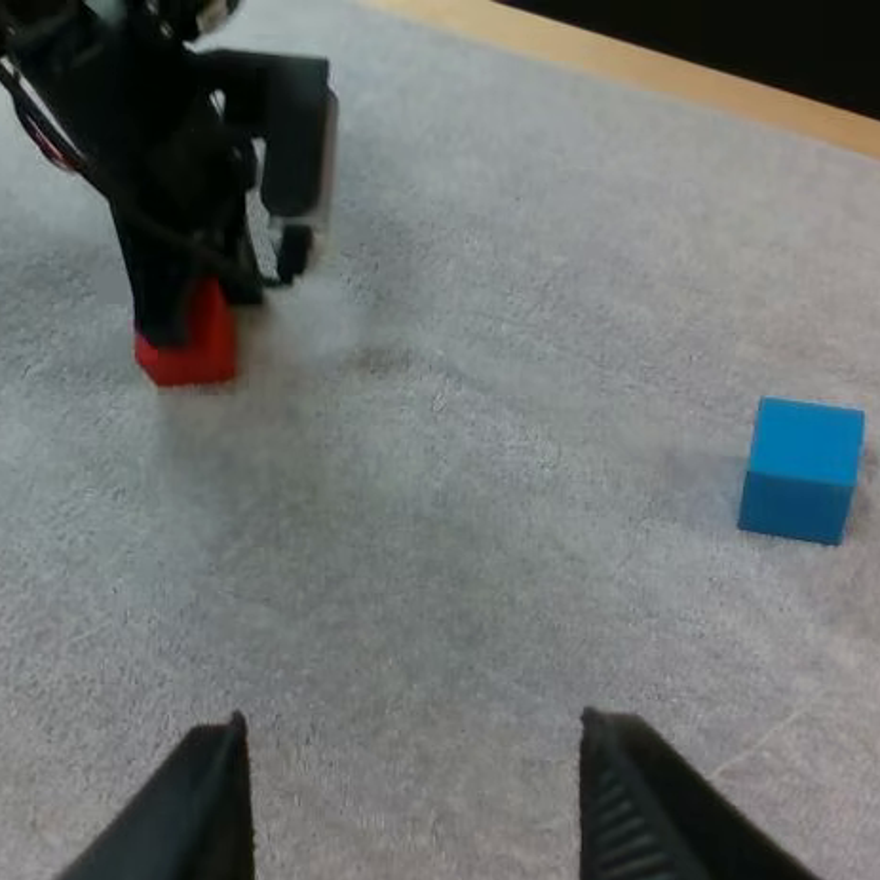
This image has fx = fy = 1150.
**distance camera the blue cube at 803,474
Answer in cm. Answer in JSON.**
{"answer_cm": 44.2}

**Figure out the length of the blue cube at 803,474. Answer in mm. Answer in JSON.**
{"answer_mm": 54}

